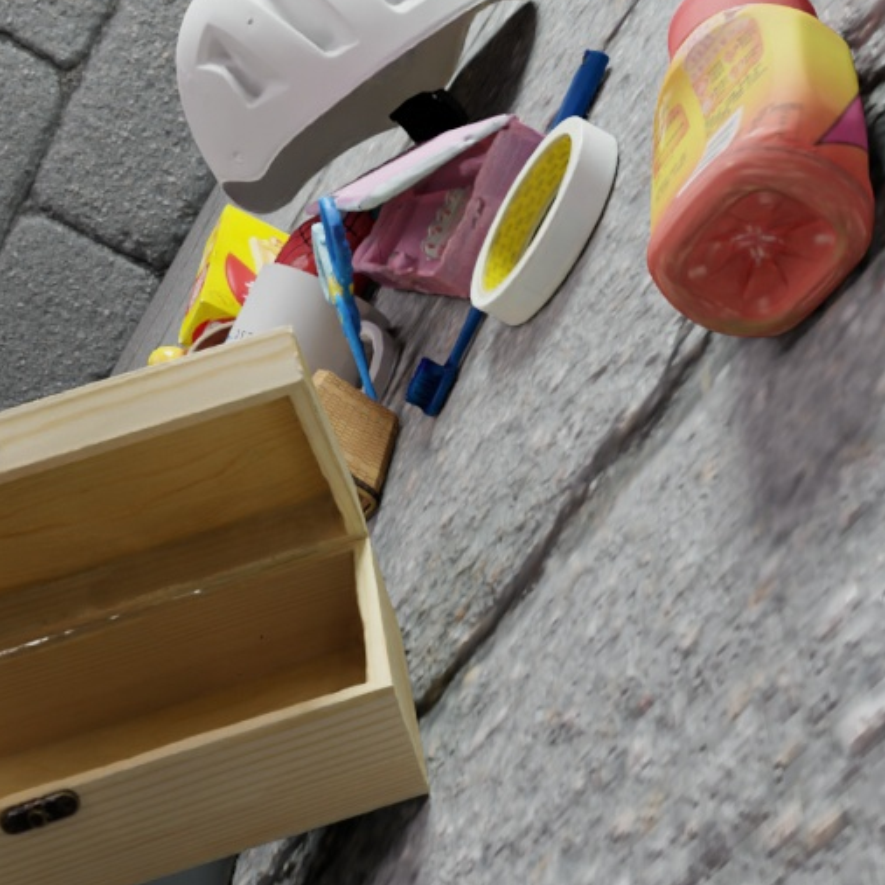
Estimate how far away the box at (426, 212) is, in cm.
87.5
